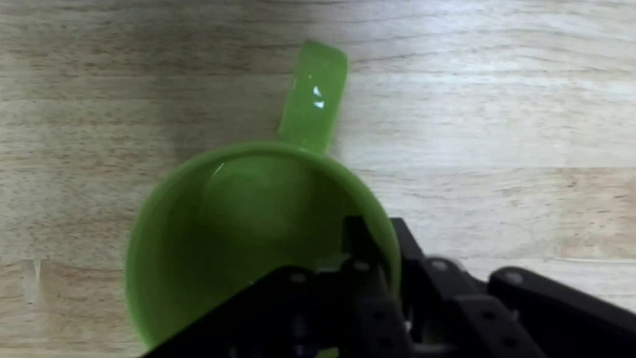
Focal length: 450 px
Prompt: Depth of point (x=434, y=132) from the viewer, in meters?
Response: It's 0.247 m away.

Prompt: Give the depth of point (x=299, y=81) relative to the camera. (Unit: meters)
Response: 0.236 m from the camera.

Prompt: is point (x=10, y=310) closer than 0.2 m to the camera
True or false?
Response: false

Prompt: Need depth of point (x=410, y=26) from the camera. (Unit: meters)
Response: Approximately 0.238 m.

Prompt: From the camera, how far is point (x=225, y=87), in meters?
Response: Estimated at 0.239 m.

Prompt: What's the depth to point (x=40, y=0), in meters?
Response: It's about 0.229 m away.

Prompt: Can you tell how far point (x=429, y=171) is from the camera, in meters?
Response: The depth is 0.250 m.

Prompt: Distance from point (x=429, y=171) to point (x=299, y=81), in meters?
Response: About 0.085 m, straight-line.

